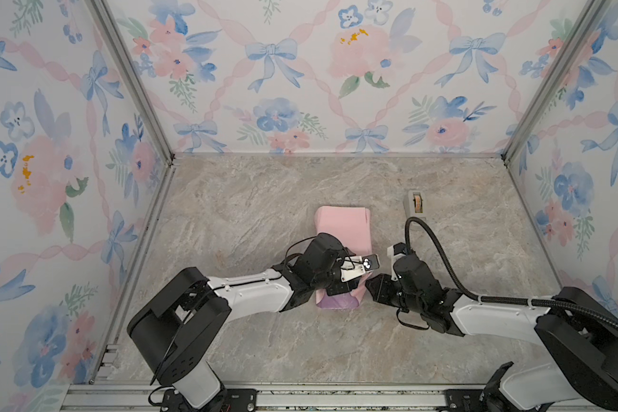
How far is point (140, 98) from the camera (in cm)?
106.4
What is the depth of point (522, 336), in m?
0.535
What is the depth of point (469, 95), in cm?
111.1
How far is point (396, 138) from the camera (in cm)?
124.6
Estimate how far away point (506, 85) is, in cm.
108.0
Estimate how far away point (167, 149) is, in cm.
124.0
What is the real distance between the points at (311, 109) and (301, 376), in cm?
76.9
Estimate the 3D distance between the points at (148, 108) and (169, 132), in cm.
11.7
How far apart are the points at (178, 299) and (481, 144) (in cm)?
114.5
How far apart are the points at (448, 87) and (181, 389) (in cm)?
102.6
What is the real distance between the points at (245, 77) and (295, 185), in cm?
36.5
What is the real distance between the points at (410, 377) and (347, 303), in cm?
21.7
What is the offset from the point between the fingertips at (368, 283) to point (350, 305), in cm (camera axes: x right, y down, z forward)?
-4.7, 5.5, -0.6
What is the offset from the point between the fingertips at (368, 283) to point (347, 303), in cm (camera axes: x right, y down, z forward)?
-5.4, 5.0, -0.4
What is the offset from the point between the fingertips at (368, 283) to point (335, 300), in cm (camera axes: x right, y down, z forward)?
-8.3, 4.4, 0.6
